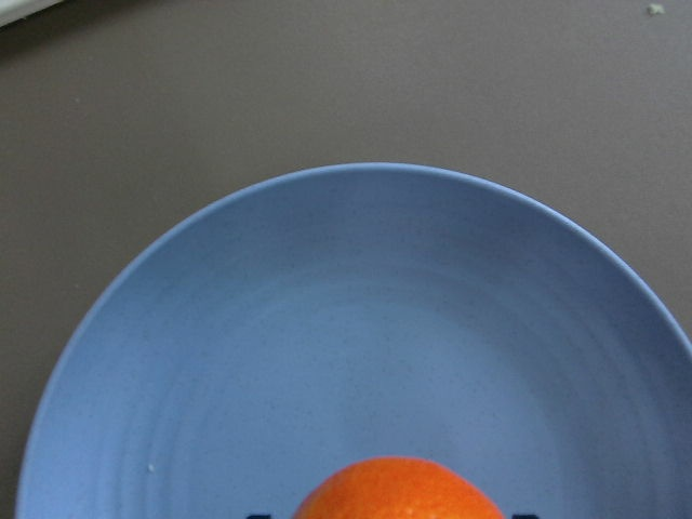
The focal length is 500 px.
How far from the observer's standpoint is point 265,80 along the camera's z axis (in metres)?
0.204

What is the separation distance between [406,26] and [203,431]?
0.176 meters

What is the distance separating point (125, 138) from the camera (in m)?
0.203

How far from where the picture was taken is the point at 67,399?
0.157 m

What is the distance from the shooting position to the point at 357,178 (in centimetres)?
16.3

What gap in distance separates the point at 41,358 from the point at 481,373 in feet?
0.546

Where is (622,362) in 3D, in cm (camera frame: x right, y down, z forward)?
(9.0, 3.4, 16.3)

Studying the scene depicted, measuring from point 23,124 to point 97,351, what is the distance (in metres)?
0.111

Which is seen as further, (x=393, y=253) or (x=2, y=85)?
(x=2, y=85)

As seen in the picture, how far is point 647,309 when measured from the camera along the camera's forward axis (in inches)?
6.24

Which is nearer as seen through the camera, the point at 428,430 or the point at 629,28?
the point at 428,430

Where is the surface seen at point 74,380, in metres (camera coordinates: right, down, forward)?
(-0.086, 0.039, 0.158)

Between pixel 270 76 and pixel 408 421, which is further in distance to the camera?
pixel 270 76

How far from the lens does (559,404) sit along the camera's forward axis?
0.173 meters

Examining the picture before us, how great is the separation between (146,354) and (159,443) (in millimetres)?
32

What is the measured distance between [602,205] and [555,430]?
0.284ft

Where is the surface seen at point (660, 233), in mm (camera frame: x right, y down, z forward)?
(119, -10, 190)

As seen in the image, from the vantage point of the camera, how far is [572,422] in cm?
17.1

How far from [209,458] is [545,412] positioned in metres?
0.119

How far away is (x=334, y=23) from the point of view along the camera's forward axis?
8.14 inches

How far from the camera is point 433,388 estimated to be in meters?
0.176
